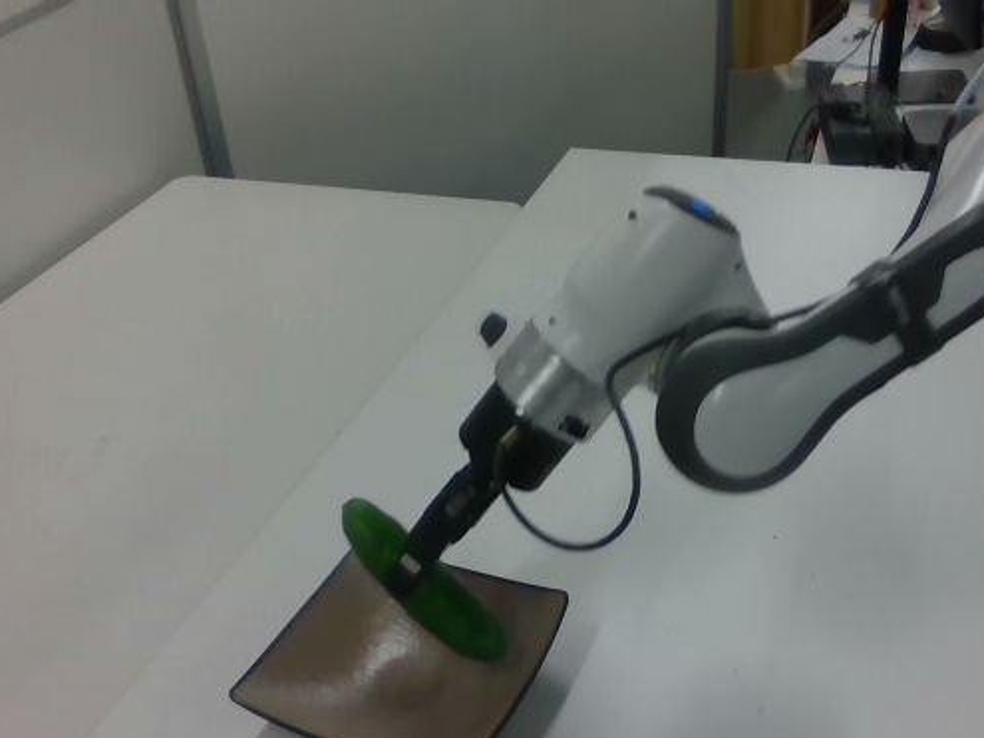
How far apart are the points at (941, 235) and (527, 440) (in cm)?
29.8
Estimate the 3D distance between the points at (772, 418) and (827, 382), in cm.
4.1
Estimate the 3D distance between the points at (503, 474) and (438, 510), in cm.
5.4
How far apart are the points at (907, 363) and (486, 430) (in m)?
0.286
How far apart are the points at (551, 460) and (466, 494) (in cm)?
6.5
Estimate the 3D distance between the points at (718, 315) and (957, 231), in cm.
16.1
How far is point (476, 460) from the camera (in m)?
0.860
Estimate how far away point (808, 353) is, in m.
0.732
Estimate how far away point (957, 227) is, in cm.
72.1
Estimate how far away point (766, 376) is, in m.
0.732
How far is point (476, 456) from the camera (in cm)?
85.9
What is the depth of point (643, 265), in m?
0.789
